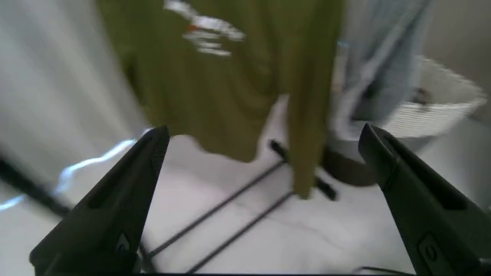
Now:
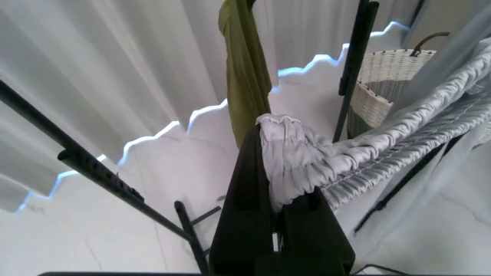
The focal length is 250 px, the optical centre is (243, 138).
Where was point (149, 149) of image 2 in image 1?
[96, 174]
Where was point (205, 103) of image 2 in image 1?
hidden
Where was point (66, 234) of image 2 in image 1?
out of view
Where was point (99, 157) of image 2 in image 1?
hidden
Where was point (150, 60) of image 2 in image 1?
[96, 69]
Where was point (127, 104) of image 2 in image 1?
[68, 121]
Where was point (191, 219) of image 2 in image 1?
[150, 249]
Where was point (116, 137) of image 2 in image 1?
[54, 162]
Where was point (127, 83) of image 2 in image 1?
[68, 96]
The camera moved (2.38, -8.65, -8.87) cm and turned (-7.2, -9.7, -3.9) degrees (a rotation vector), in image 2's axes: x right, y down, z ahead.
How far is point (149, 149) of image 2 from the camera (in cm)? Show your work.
Match in image 1: (96, 174)
Lens distortion: small
Corrected for the turn = (96, 174) rotated by (7.2, 9.7, 3.9) degrees = (148, 133)
Disparity in y = 133 - 149 = -16 px
Pixels from centre = 133 - 138 = -5 px
Depth = (focal length * move down - pixels from centre * move ahead) / disparity = (250 * (-8.65) - (-5) * (-8.87)) / (-16) = (-2162.5 - 44.35) / (-16) = -2206.85 / (-16) = 137.9 cm
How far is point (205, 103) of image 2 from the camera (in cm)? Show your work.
Match in image 1: hidden, so can't triangulate
Estimated depth: about 141.8 cm
